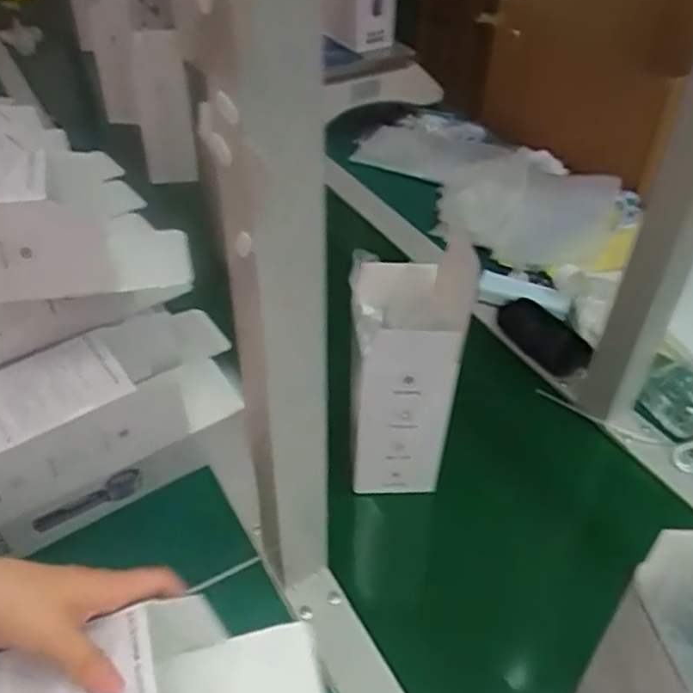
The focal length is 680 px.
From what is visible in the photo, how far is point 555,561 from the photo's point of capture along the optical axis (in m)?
0.710

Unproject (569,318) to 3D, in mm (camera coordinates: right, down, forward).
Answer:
(246, -31, 748)

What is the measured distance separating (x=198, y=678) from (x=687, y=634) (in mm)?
302

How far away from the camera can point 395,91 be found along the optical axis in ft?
3.706

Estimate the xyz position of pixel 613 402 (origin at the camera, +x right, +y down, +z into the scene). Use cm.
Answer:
(25.5, 5.4, 64.8)

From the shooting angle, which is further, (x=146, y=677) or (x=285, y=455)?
(x=285, y=455)

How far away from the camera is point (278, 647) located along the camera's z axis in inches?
17.65

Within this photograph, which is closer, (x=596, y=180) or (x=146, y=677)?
(x=146, y=677)

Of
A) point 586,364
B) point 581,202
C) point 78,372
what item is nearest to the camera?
point 78,372

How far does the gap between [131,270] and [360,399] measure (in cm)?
19.9

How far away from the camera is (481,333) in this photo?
0.770 meters

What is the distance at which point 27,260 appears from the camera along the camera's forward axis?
1.437 feet

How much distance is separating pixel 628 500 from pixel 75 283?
530mm

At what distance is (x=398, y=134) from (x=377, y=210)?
226 mm

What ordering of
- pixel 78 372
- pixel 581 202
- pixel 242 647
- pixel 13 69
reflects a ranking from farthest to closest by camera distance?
pixel 13 69, pixel 581 202, pixel 78 372, pixel 242 647

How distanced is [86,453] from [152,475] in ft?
0.284

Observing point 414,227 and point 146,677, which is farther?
point 414,227

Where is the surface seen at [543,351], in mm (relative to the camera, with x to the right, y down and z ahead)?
(215, 5, 739)

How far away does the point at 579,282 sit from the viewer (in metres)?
0.744

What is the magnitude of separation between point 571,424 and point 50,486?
474 millimetres

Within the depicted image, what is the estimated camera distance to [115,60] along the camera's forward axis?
3.226 ft

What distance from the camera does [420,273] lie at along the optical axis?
1.773ft

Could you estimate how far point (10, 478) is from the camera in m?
0.468
